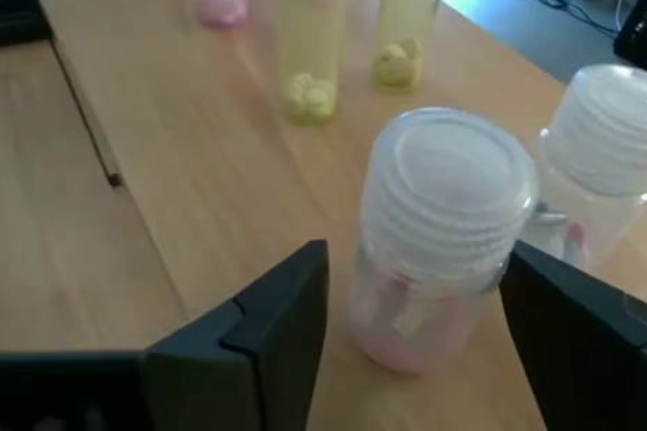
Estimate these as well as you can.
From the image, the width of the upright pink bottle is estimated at 3cm.
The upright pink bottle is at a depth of 8cm.
